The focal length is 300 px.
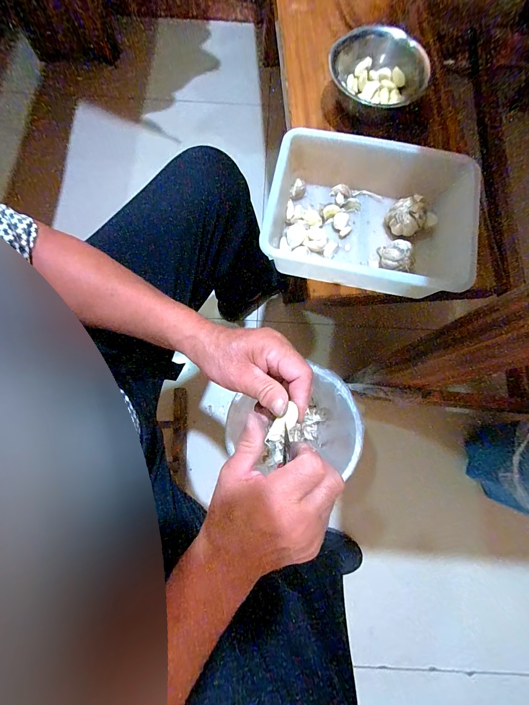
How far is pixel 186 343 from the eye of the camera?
27.8 centimetres

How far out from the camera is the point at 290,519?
20.8cm

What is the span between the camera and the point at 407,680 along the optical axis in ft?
2.176

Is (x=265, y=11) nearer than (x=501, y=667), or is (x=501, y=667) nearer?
(x=501, y=667)

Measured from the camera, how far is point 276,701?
0.993ft

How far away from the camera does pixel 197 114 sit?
3.485 ft

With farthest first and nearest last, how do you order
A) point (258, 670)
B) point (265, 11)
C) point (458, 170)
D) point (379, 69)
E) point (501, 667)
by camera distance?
point (265, 11)
point (501, 667)
point (379, 69)
point (458, 170)
point (258, 670)

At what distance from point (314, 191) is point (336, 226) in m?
0.075

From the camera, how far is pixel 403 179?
0.441 m

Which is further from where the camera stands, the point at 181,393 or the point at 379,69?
the point at 181,393

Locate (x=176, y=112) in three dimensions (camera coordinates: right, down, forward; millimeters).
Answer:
(-315, -857, 1054)

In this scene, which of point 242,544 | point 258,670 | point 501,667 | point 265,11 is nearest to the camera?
point 242,544

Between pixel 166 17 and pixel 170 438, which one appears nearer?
pixel 170 438

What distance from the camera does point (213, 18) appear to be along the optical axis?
1109mm

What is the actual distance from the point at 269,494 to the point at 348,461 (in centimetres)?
33.4

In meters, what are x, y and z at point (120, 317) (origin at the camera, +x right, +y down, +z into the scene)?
(-0.143, -0.035, 0.293)

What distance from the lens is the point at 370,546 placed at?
727 millimetres

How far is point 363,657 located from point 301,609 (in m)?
0.502

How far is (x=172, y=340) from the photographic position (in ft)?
0.935

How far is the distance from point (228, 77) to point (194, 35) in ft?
0.660

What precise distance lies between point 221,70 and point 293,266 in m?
1.181

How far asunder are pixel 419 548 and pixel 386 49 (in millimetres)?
1013

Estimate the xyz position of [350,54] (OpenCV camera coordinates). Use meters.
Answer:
(0.147, -0.510, 0.506)
